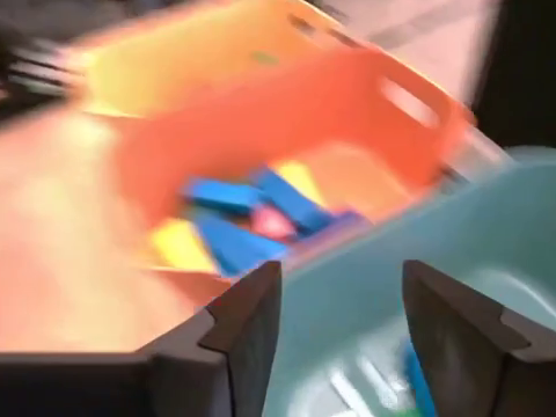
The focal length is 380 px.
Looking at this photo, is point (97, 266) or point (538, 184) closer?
point (538, 184)

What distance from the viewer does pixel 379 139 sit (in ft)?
1.306

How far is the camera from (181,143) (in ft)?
1.216

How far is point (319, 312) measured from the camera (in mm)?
246

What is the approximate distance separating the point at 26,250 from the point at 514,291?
0.478 meters

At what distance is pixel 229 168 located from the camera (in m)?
0.411

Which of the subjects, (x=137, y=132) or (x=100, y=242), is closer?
(x=137, y=132)

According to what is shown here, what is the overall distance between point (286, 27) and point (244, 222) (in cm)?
28.2

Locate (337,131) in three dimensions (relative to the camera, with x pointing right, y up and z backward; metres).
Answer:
(0.069, 0.088, -0.429)

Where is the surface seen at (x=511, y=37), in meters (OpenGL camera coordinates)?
(0.739, 0.542, -1.133)

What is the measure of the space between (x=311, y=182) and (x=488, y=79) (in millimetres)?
1188

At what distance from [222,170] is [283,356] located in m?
0.216

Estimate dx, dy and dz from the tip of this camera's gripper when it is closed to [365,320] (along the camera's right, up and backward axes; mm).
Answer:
(47, -65, -172)

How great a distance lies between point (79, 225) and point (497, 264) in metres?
0.422

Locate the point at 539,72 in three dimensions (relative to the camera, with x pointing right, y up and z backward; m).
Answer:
(0.800, 0.418, -1.088)

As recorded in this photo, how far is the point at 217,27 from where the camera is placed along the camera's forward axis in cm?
49.6

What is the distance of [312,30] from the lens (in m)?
0.441

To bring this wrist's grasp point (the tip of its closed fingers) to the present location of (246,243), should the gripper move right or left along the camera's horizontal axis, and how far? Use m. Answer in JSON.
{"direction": "left", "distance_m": 0.047}

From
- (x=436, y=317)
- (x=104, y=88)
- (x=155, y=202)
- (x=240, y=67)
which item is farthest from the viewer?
(x=240, y=67)

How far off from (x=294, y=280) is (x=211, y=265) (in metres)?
0.136

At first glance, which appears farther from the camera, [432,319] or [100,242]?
[100,242]

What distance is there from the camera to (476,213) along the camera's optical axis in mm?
254

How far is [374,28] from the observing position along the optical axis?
214.4 centimetres

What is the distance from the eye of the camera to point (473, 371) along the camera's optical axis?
6.6cm

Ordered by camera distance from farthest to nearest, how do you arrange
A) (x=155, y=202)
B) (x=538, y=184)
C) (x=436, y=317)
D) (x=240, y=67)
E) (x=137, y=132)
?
1. (x=240, y=67)
2. (x=155, y=202)
3. (x=137, y=132)
4. (x=538, y=184)
5. (x=436, y=317)

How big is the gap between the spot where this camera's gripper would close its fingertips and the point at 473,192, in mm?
172

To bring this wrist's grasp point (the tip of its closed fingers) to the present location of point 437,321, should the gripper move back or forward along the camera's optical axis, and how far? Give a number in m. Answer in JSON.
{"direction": "back", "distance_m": 0.028}
